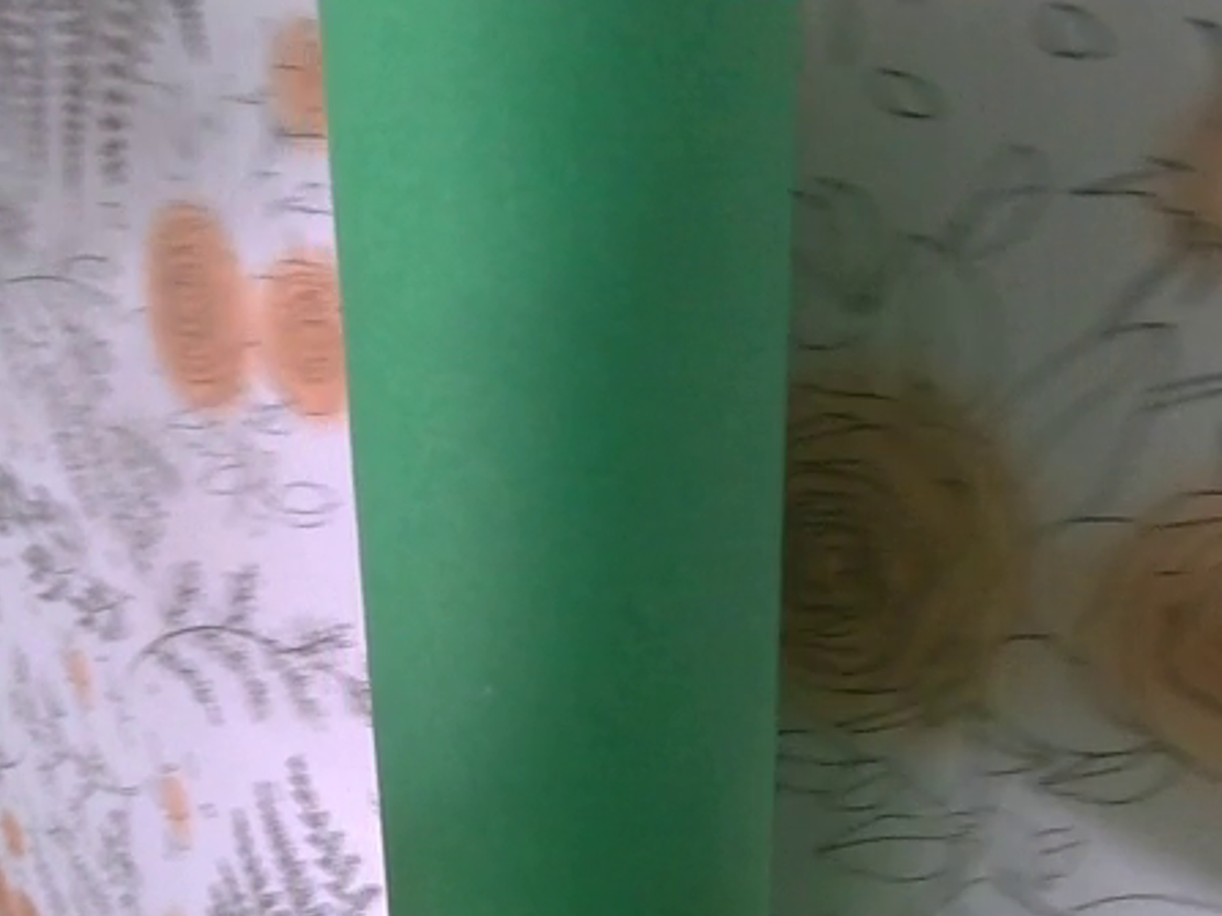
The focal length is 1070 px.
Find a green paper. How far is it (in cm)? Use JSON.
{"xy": [564, 116], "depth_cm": 4.6}
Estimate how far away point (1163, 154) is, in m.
0.087
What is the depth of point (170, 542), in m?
0.241
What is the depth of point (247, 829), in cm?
24.6
